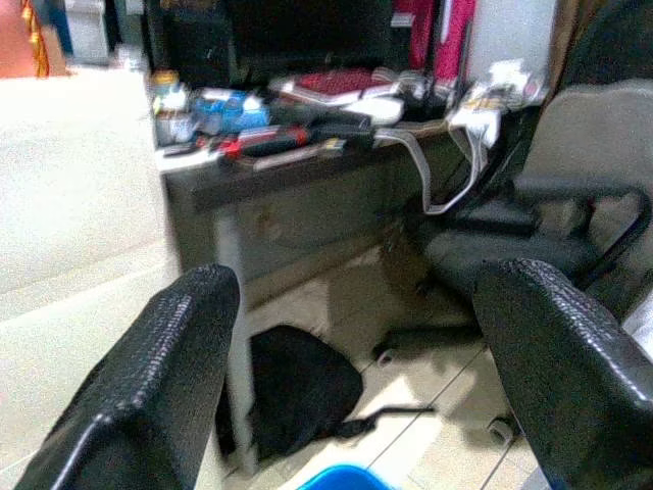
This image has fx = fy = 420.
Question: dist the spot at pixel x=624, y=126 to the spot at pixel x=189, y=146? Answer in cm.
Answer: 81.0 cm

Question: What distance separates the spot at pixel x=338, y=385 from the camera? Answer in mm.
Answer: 926 mm

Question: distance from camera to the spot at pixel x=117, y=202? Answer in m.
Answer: 0.440 m

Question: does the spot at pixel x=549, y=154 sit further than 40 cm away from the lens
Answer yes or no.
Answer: Yes

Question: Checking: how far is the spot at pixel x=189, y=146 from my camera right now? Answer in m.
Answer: 0.564 m

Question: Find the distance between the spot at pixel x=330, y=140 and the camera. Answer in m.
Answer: 0.628 m

